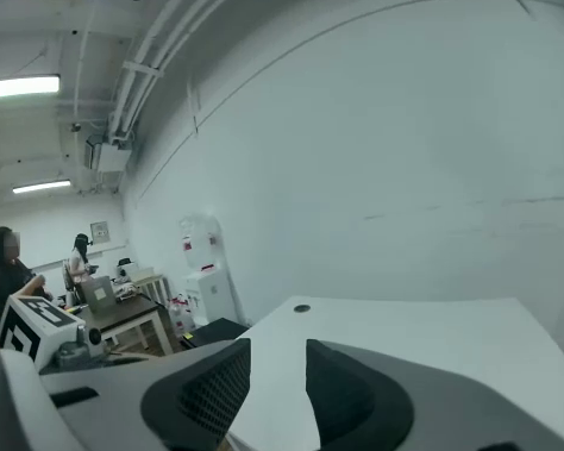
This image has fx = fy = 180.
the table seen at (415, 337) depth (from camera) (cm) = 35.7
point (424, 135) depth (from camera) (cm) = 60.7
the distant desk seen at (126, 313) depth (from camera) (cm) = 82.6
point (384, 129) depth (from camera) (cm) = 69.8
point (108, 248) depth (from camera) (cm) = 354.2
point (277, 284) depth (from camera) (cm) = 113.1
